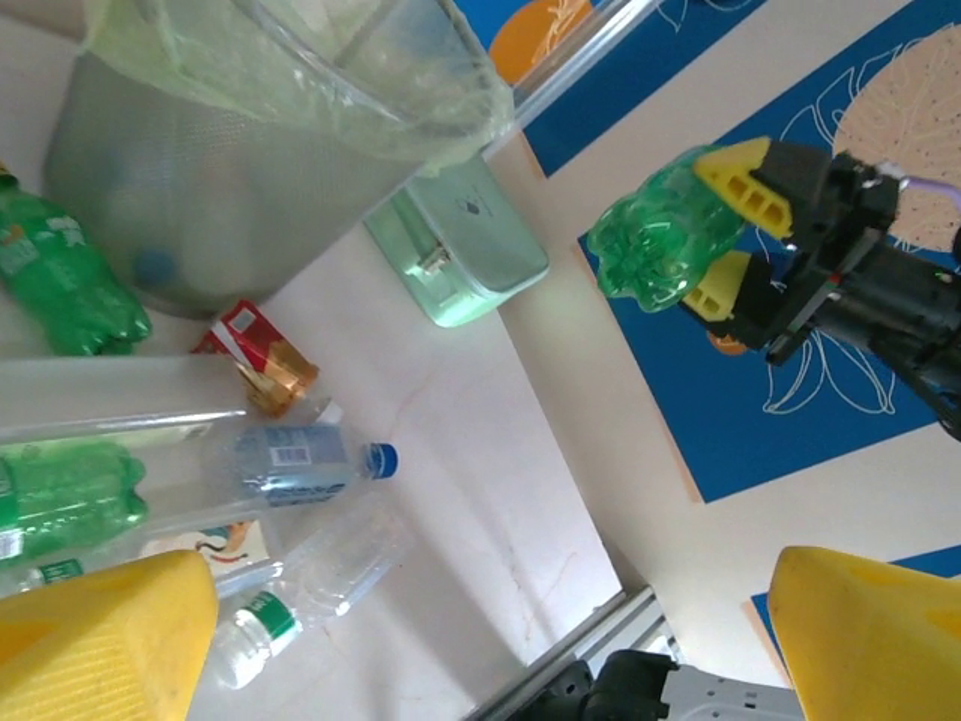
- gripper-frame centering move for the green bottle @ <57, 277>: 29 cm left, 5 cm down
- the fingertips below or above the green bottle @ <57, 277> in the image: below
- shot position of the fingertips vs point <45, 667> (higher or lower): higher
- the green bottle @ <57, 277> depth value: 39 cm
